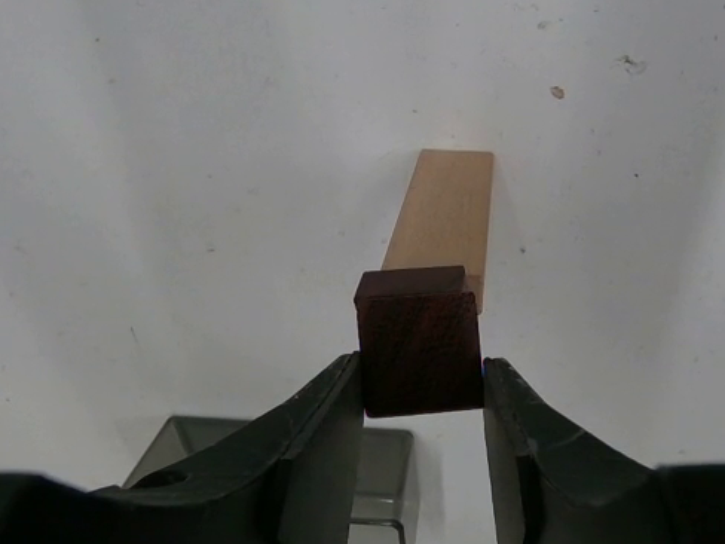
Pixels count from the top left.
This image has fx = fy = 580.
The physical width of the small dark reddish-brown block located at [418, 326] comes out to 2.9 cm.
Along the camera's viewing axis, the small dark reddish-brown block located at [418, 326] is 14.4 cm out.
